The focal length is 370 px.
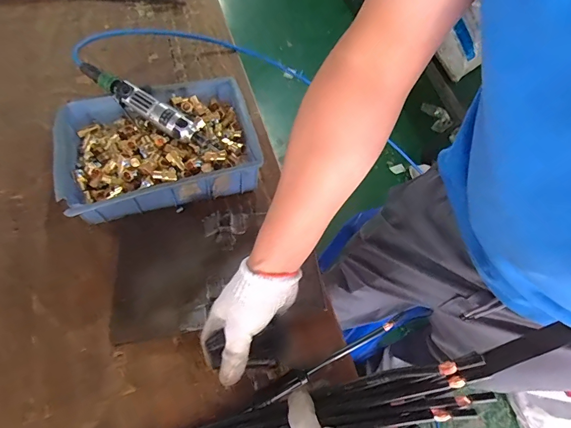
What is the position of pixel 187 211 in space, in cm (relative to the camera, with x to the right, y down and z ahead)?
(-16.1, -0.4, 61.1)

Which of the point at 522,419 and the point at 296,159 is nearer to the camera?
the point at 296,159

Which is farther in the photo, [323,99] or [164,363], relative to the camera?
[164,363]

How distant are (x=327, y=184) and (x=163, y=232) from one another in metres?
0.32

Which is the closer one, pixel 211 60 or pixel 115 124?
pixel 115 124

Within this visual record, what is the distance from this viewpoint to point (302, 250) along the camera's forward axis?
41.8 cm

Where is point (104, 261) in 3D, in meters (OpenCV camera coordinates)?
(-0.274, 0.072, 0.562)

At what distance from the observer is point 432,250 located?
1.780 feet

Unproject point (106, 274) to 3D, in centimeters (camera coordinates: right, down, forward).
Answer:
(-26.6, 8.9, 55.2)

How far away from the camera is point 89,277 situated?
55.0 centimetres

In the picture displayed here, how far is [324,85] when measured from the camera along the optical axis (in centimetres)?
37.9

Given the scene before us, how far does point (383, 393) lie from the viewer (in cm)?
39.8

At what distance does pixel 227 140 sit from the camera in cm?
59.9

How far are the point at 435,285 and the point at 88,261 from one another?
0.53 m

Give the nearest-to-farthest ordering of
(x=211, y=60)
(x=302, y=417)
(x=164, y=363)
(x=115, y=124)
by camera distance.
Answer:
(x=302, y=417) < (x=164, y=363) < (x=115, y=124) < (x=211, y=60)

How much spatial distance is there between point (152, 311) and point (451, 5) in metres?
0.49

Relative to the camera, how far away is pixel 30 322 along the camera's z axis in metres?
0.51

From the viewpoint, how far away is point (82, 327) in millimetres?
510

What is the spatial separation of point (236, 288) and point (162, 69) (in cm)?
59.2

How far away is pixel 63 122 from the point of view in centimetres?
61.0

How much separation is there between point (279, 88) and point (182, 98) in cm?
120.6

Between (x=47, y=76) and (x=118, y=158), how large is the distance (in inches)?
13.93

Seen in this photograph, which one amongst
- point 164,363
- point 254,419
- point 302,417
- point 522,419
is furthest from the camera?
point 522,419
